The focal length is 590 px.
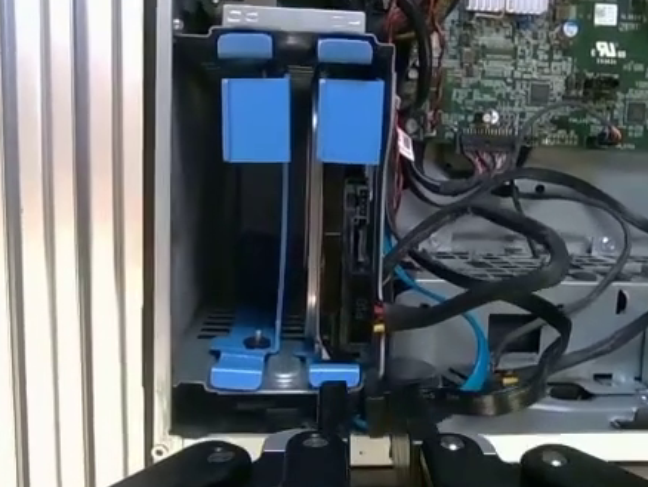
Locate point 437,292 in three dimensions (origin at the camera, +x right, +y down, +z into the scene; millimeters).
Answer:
(46, 20, 237)

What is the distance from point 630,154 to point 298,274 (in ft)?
0.763

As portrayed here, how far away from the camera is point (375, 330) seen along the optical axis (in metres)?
0.196

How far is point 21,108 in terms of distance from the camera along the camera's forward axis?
12.80 inches

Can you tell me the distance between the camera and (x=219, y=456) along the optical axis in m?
0.105

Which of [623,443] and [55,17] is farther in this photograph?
[55,17]

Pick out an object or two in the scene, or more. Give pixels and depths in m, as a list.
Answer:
- disk [345, 212]: 0.193 m
- blue rail [253, 120]: 0.182 m

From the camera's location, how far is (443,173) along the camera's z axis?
0.330 m

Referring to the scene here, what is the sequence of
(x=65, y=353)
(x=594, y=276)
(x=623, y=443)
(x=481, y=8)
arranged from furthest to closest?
1. (x=65, y=353)
2. (x=481, y=8)
3. (x=594, y=276)
4. (x=623, y=443)

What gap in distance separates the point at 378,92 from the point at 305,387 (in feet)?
0.321

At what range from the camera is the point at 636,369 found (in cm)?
26.3

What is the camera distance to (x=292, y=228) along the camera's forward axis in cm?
22.8

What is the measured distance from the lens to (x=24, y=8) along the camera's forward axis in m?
0.319

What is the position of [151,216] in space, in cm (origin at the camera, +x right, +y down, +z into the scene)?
(-5.1, -0.8, 17.3)

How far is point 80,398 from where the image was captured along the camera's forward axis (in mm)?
346

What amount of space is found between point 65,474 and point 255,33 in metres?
0.297

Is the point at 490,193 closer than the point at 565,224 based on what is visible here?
Yes

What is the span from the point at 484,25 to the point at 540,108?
0.182 feet
